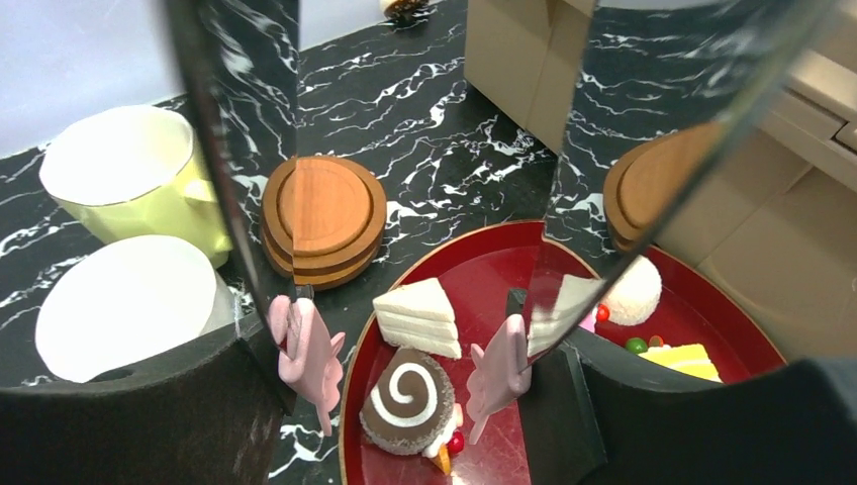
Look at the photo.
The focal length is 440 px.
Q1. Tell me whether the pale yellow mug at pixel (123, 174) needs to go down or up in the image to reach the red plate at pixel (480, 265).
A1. Down.

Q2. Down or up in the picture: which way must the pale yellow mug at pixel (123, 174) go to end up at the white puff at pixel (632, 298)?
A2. Down.

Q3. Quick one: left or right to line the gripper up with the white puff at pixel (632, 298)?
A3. Right.

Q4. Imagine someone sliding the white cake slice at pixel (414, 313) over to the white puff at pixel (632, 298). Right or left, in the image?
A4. Right.

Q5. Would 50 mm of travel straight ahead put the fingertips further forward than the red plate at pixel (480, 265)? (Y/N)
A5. N.

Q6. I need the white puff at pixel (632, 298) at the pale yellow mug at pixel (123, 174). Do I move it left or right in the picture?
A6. Left.

